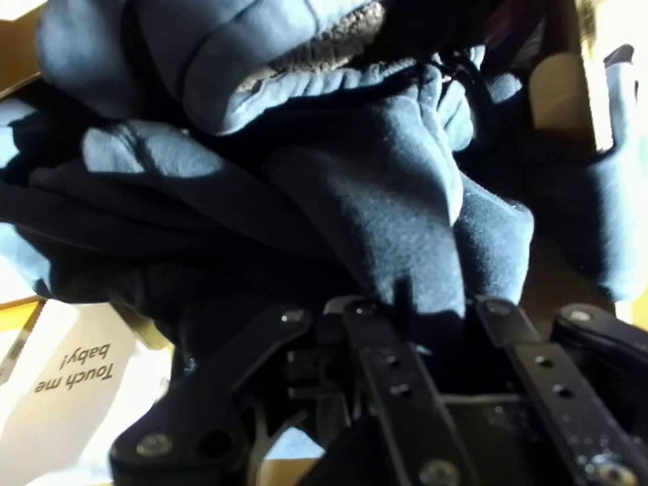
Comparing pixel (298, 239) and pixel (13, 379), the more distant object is pixel (13, 379).
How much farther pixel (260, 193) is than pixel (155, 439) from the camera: 3.0 in.
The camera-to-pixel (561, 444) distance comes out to 3.0 in.
